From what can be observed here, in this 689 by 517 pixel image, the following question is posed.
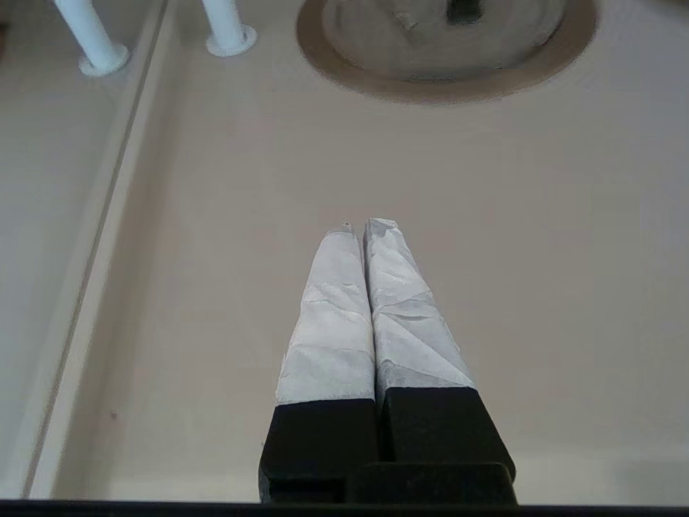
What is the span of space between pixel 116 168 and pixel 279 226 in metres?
0.176

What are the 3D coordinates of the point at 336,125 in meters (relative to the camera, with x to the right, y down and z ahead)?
(-0.008, -0.121, 0.425)

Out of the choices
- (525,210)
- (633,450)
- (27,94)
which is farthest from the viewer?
(27,94)

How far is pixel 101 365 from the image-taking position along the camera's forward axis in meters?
0.320

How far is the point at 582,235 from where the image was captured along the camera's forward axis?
338 mm

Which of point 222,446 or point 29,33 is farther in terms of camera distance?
point 29,33

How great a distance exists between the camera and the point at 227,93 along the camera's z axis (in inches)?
18.51

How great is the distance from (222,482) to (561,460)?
19.6cm

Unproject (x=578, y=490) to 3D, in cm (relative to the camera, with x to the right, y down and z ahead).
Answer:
(12.5, 12.4, 25.4)

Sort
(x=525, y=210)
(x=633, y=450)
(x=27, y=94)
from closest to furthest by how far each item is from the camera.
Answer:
(x=633, y=450) < (x=525, y=210) < (x=27, y=94)

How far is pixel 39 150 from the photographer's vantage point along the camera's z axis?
0.458 m

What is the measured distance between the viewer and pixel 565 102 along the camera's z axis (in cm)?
40.6

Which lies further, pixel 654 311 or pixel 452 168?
pixel 452 168

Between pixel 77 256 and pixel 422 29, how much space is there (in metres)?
0.399

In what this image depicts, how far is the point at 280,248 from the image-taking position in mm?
361

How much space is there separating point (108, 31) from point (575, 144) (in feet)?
1.779

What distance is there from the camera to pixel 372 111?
1.408ft

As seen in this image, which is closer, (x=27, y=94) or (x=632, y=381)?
(x=632, y=381)

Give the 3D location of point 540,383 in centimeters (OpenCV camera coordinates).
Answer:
(11.8, 7.5, 28.7)

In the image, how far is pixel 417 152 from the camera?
396 millimetres

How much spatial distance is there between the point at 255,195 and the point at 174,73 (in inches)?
8.58

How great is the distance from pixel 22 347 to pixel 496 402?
33.6 centimetres

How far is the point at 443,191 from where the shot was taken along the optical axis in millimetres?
372
